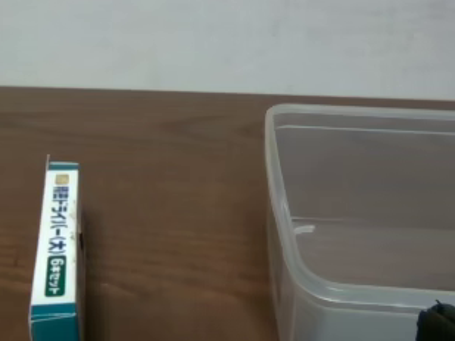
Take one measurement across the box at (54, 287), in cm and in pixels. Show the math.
Real size ~ 2.4 cm
Edges: (33, 287), (83, 288)
Size in the image = sqrt((83 - 33)**2 + (288 - 287)**2) = 50 px
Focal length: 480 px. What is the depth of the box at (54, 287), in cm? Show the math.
Depth = focal length * real size / size in the image = 480 * 2.4 / 50 = 23.0 cm
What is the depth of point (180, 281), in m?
0.339
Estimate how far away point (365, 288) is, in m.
0.201
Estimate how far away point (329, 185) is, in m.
0.370
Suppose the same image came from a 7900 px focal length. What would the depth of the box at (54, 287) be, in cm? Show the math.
Depth = focal length * real size / size in the image = 7900 * 2.4 / 50 = 379.2 cm
